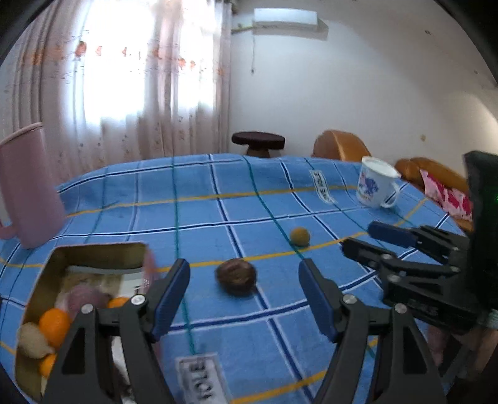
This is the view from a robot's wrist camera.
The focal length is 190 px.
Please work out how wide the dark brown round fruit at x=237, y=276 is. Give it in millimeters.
41 millimeters or so.

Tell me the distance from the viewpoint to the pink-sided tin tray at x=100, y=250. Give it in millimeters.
About 171 millimeters.

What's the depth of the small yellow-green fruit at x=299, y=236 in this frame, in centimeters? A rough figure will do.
25 centimeters.

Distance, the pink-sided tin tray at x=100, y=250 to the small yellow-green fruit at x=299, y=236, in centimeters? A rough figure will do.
I'd say 26 centimeters.

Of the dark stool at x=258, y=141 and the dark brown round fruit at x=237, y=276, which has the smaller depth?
The dark brown round fruit is the nearer one.

